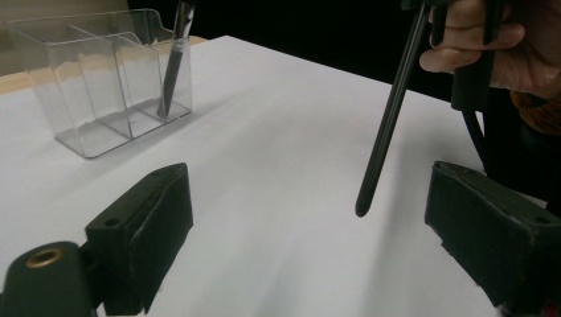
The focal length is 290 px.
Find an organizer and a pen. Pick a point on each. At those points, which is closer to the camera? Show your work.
Organizer: at (94, 56), depth: about 21.5 cm
Pen: at (181, 15), depth: about 27.3 cm
Depths: 21.5 < 27.3
Closer to the camera: organizer
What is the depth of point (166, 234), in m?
0.08
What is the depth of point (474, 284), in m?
0.20
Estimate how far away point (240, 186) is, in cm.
25.0
